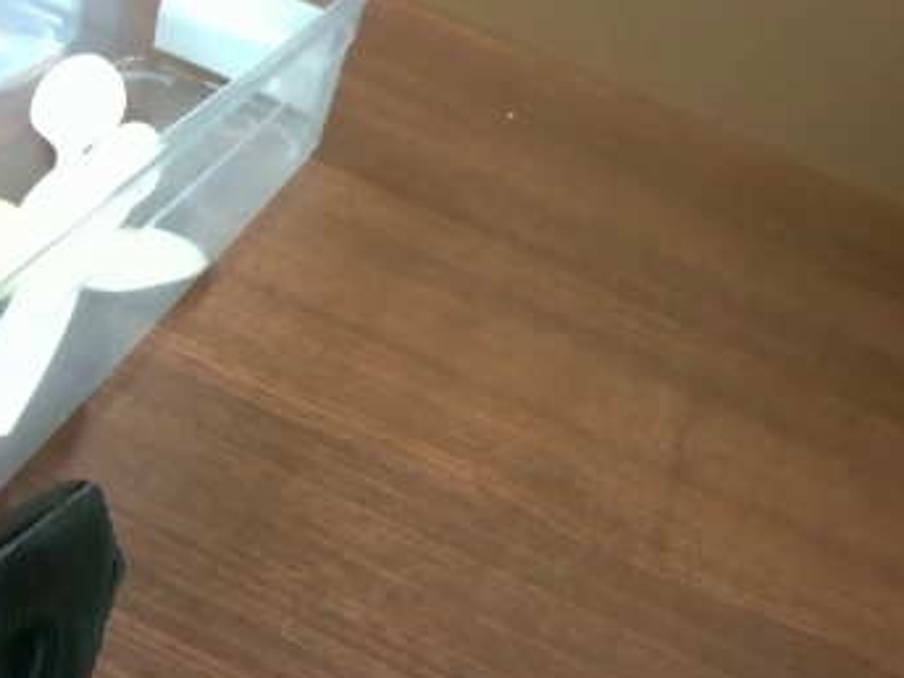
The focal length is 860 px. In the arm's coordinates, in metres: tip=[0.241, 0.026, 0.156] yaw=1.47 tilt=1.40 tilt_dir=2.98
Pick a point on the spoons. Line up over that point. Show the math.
Spoons: pixel (6, 282)
Spot straight below the gripper: below the picture
Offset right in the picture: about -0.100 m
Offset up in the picture: about 0.093 m
Picture right, in the arm's axes = (cos(yaw), sin(yaw)) = (cos(1.47), sin(1.47)) = (0.101, 0.995)
Picture up, in the arm's axes = (-sin(yaw), cos(yaw)) = (-0.995, 0.101)
Move = offset right * picture right + offset up * picture up = -0.100 * (0.101, 0.995) + 0.093 * (-0.995, 0.101) = (-0.103, -0.090) m
New position = tip + move = (0.241, 0.026) + (-0.103, -0.090) = (0.138, -0.064) m
Distance to move = sqrt((-0.103)^2 + (-0.090)^2) = 0.137 m
Already lined up (within 0.02 m)? 0.137 >= 0.02, so no
